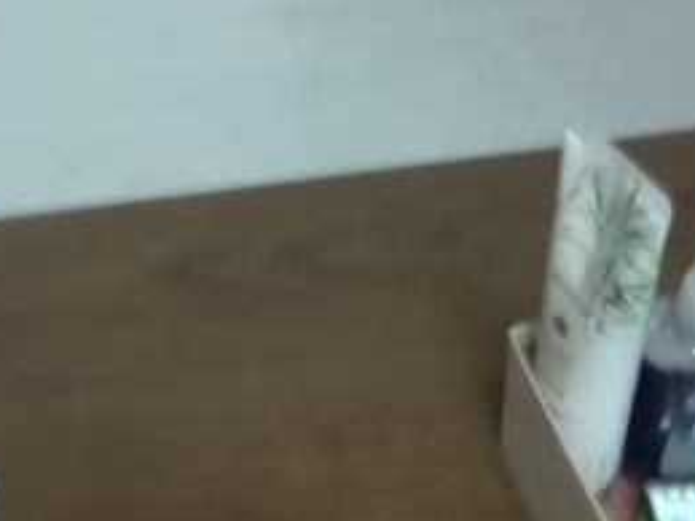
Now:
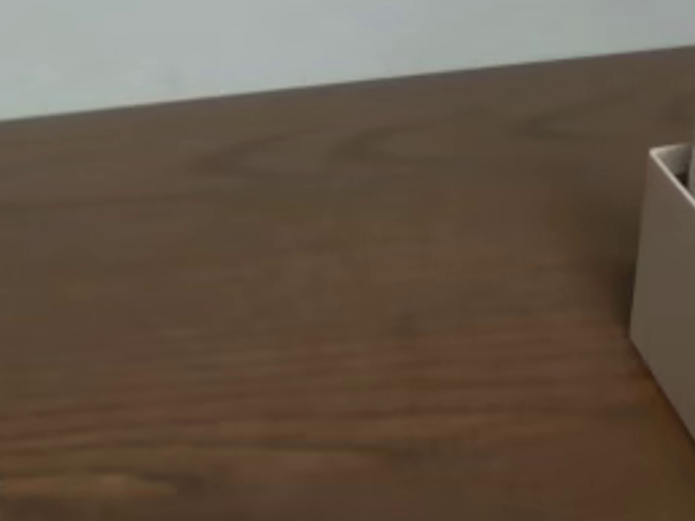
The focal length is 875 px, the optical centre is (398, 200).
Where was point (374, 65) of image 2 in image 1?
[304, 167]
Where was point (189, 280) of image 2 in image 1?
[154, 394]
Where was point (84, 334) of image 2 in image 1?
[72, 447]
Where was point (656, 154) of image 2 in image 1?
[513, 334]
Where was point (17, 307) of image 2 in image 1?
[13, 421]
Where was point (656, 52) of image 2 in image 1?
[545, 150]
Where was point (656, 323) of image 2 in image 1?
[515, 448]
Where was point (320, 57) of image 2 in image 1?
[257, 161]
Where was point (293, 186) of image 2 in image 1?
[237, 296]
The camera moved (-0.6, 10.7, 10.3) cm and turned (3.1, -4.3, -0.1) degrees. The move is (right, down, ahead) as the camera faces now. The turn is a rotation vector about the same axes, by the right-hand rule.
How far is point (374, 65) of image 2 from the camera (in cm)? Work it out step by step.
Same point in image 1: (304, 167)
Lens distortion: small
Corrected for the turn = (304, 167) rotated by (-3.1, 4.3, 0.1) degrees = (370, 214)
Disparity in y = 214 - 65 = 149 px
Pixels from centre = 214 - 200 = 14 px
Depth = (focal length · move down - pixels from centre · move ahead) / disparity = (875 · 10.7 - 14 · 10.3) / 149 = (9362.5 - 144.2) / 149 = 9218.3 / 149 = 61.9 cm
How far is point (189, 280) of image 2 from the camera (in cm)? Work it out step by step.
Same point in image 1: (154, 394)
Lens distortion: small
Corrected for the turn = (154, 394) rotated by (-3.1, 4.3, 0.1) degrees = (220, 440)
Disparity in y = 440 - 280 = 160 px
Pixels from centre = 440 - 200 = 240 px
Depth = (focal length · move down - pixels from centre · move ahead) / disparity = (875 · 10.7 - 240 · 10.3) / 160 = (9362.5 - 2472) / 160 = 6890.5 / 160 = 43.1 cm
